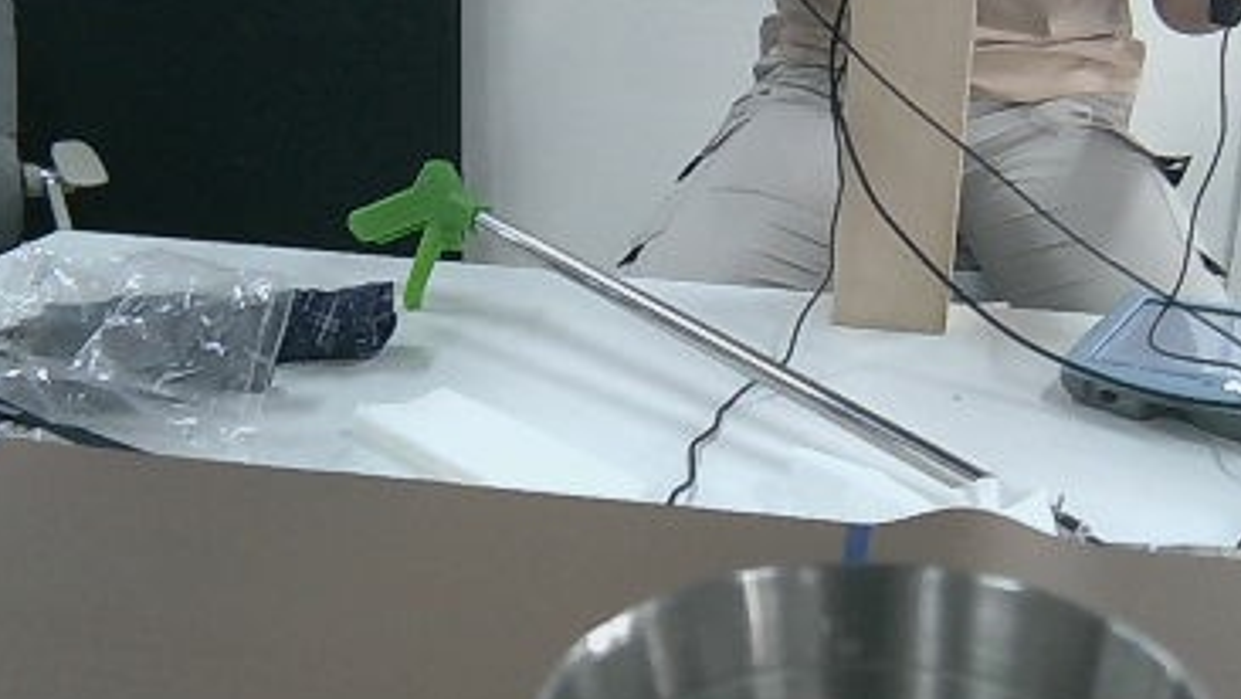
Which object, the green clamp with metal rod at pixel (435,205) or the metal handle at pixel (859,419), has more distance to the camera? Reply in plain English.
Comparing how far the green clamp with metal rod at pixel (435,205) and the metal handle at pixel (859,419) are from the camera, the farther is the green clamp with metal rod.
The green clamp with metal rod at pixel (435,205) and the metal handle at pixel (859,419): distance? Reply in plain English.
The direct distance between the green clamp with metal rod at pixel (435,205) and the metal handle at pixel (859,419) works out to 44.1 cm.
